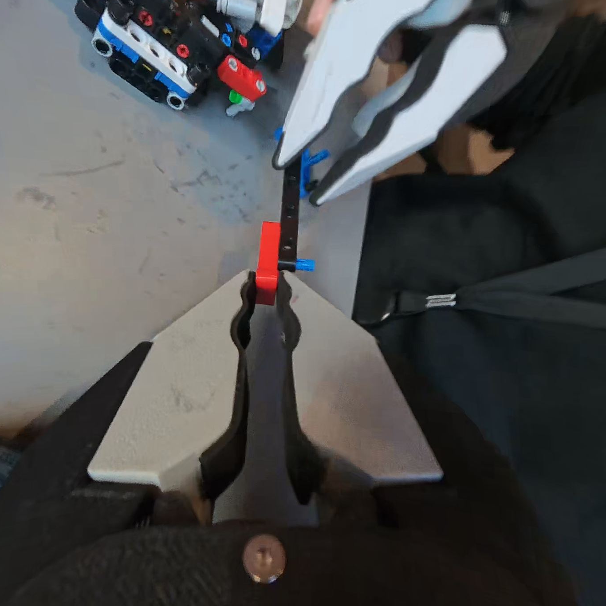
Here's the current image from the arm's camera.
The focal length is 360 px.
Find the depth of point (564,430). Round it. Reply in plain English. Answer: The range from the camera to point (564,430) is 8 in.
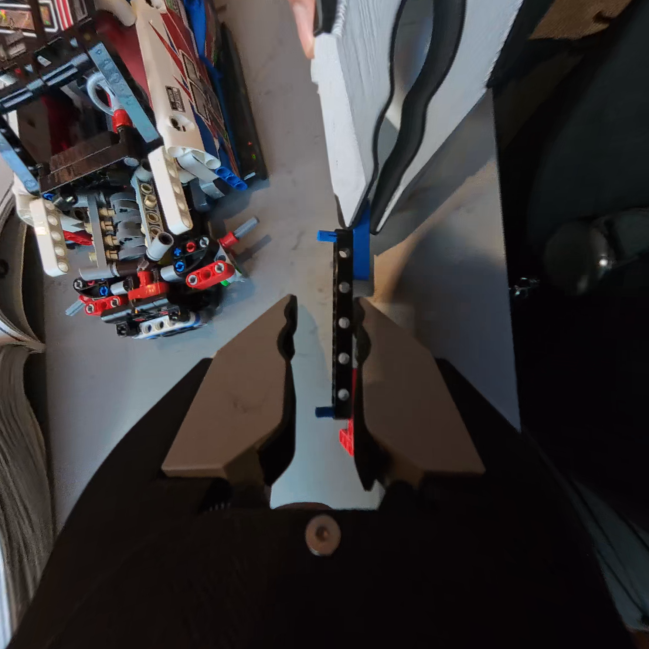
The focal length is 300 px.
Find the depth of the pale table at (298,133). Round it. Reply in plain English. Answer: The range from the camera to the pale table at (298,133) is 7 in.
